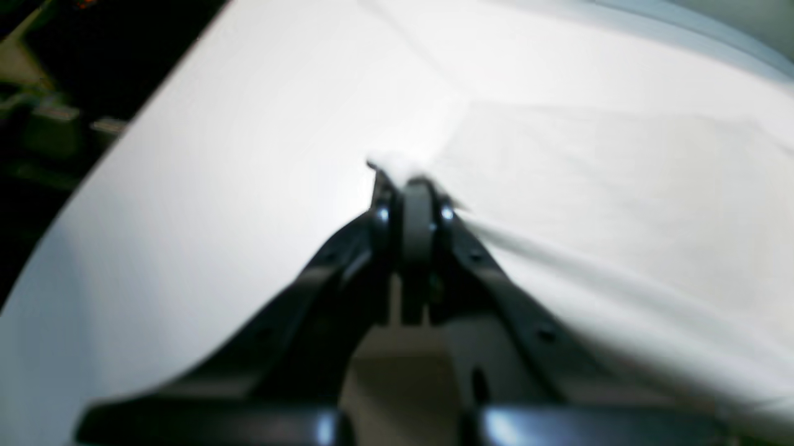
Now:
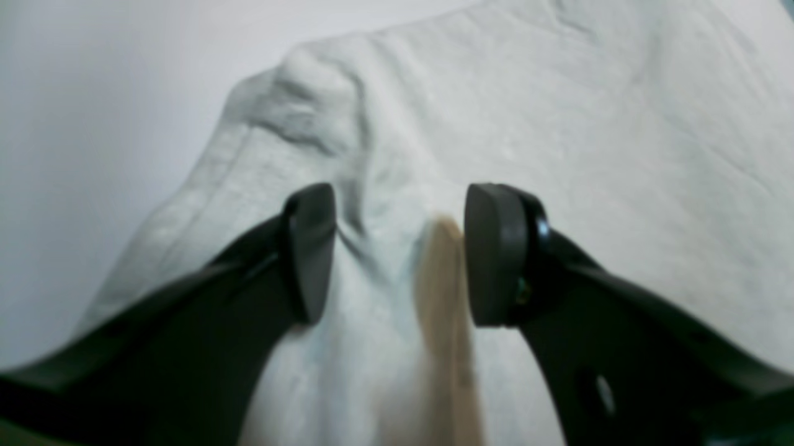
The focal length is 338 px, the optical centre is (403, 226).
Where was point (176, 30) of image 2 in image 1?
[329, 168]
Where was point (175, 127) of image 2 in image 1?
[338, 197]
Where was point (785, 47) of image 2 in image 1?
[604, 85]
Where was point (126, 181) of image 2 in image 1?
[329, 217]
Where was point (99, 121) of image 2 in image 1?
[316, 201]
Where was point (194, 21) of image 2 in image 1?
[334, 164]
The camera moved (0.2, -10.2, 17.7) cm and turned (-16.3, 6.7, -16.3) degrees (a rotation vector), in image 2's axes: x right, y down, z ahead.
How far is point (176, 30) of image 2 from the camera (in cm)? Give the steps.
Match in image 1: (329, 168)
Lens distortion: small
Corrected for the turn = (329, 168) rotated by (16.3, -6.7, 16.3) degrees = (313, 30)
Parallax in x = 313 − 176 = 137 px
Pixels from centre = 313 − 403 = -90 px
Depth = (focal length × move right − pixels from centre × move ahead) / parallax = (338 × 0.2 − (-90) × 17.7) / 137 = (67.6 − (-1593)) / 137 = 1660.6 / 137 = 12.1 cm
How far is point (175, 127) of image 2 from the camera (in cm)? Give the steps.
Match in image 1: (338, 197)
Lens distortion: small
Corrected for the turn = (338, 197) rotated by (16.3, -6.7, 16.3) degrees = (316, 68)
Parallax in x = 316 − 175 = 141 px
Pixels from centre = 316 − 403 = -87 px
Depth = (focal length × move right − pixels from centre × move ahead) / parallax = (338 × 0.2 − (-87) × 17.7) / 141 = (67.6 − (-1539.9)) / 141 = 1607.5 / 141 = 11.4 cm
